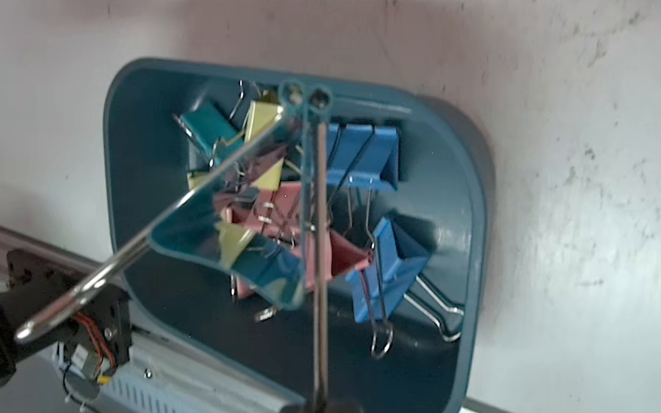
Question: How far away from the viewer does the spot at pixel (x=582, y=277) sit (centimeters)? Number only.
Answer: 24.6

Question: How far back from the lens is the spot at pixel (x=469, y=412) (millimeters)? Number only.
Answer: 300

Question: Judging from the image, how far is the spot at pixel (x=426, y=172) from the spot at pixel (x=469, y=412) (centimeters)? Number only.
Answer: 13.3

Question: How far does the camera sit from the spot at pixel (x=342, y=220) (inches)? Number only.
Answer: 12.2

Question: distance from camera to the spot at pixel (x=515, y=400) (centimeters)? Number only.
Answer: 28.2

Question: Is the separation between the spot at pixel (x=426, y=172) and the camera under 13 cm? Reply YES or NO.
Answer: NO

